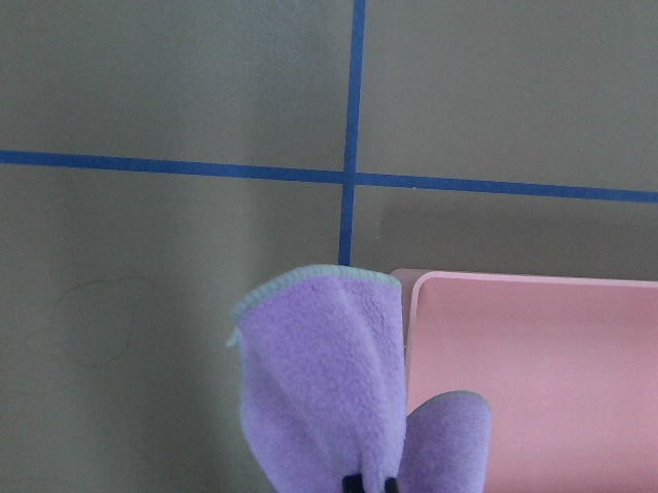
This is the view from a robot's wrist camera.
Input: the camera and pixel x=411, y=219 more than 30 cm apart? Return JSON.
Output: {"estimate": true}
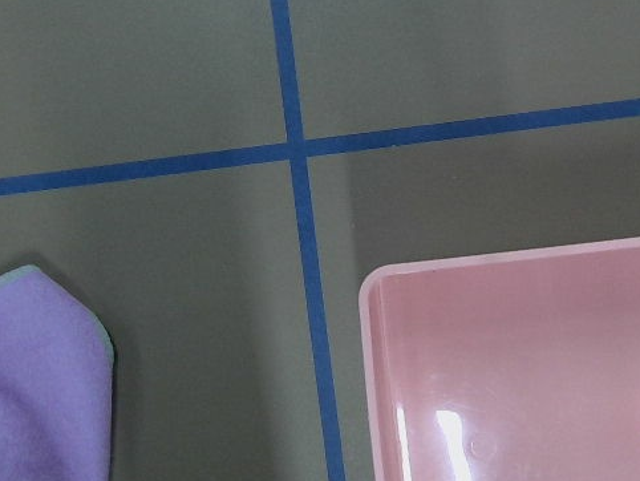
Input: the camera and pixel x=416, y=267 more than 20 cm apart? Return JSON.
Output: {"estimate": true}
